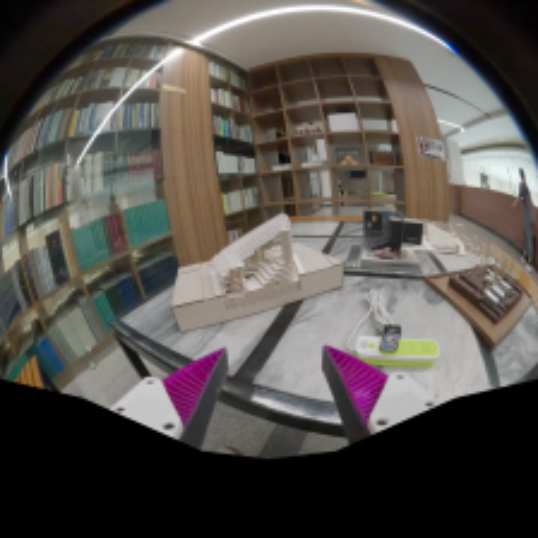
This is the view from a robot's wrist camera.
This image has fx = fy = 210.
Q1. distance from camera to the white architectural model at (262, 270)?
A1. It's about 65.5 cm away.

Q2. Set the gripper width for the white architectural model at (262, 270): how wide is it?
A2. That'd be about 21.7 cm.

